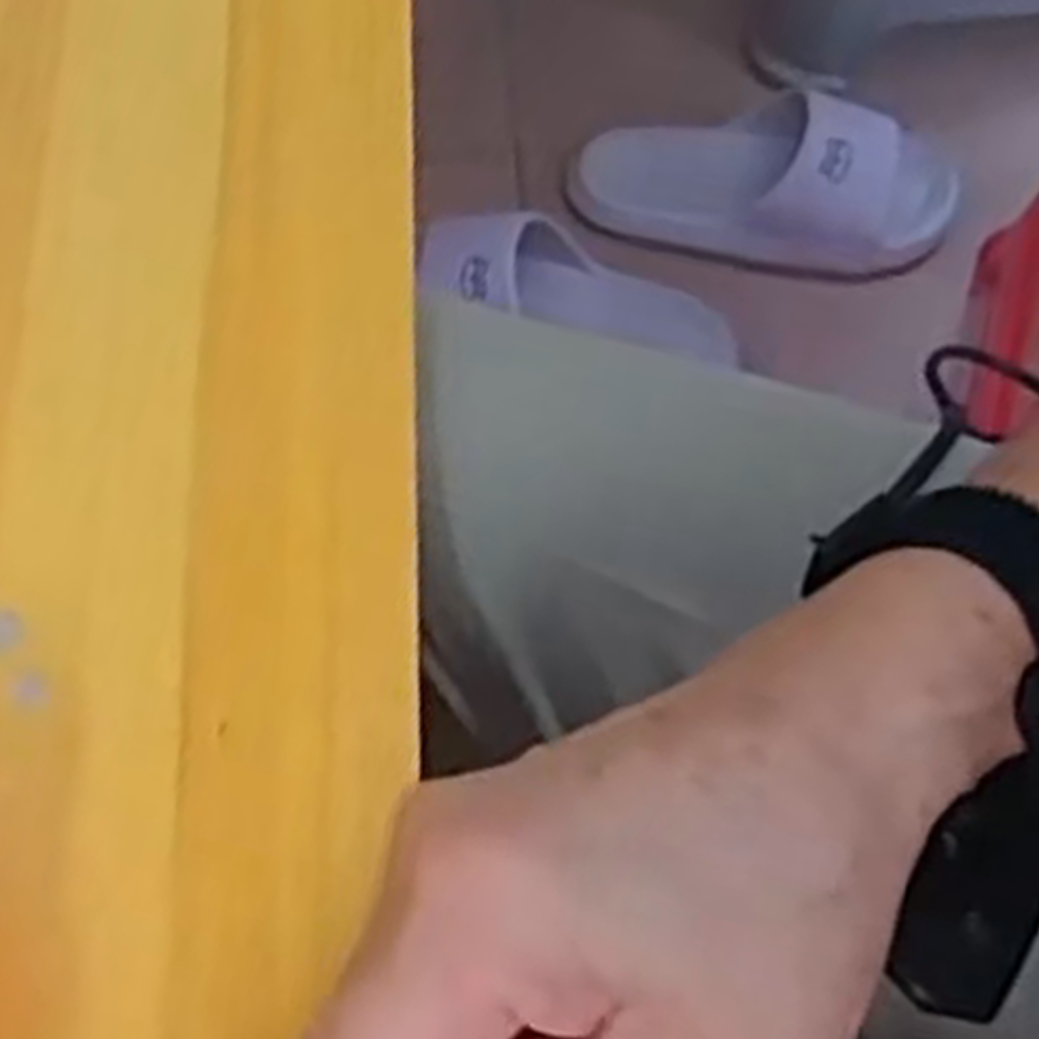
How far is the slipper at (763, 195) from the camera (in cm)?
100.6
